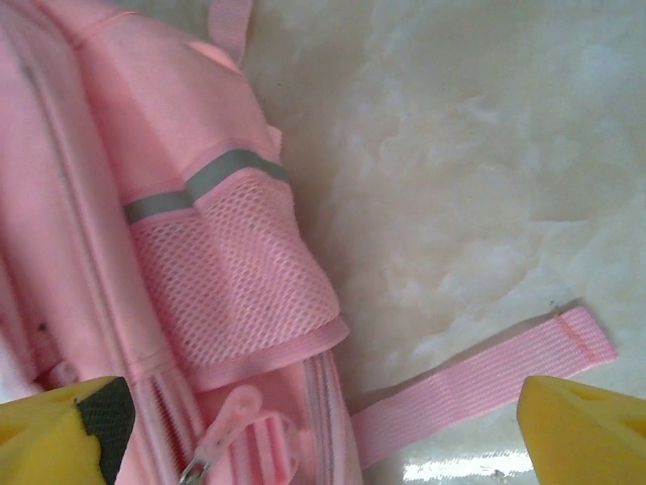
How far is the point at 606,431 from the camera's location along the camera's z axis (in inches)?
2.57

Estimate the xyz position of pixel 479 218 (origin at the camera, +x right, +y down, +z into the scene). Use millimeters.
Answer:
(76, -14, 192)

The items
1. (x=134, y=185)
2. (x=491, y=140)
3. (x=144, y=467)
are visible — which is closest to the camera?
(x=144, y=467)

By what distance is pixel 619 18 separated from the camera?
6.56 inches

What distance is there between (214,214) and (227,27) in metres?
0.147

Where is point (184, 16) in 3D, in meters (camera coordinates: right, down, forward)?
(-0.090, -0.148, 0.254)

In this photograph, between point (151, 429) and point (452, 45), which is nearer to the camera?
point (151, 429)

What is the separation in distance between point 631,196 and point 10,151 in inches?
10.03

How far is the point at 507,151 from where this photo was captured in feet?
0.609

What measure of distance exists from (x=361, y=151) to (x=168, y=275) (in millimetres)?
117

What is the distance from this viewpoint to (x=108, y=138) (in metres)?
0.167

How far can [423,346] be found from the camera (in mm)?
205

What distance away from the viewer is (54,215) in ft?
0.483

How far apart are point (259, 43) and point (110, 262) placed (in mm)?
157

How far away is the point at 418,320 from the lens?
0.206m

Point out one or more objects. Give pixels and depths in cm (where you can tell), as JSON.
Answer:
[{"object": "mesh pocket", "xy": [237, 293]}, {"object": "loose strap", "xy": [474, 379], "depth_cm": 19.6}]

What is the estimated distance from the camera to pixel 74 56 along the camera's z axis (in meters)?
0.167

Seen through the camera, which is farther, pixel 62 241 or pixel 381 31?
pixel 381 31
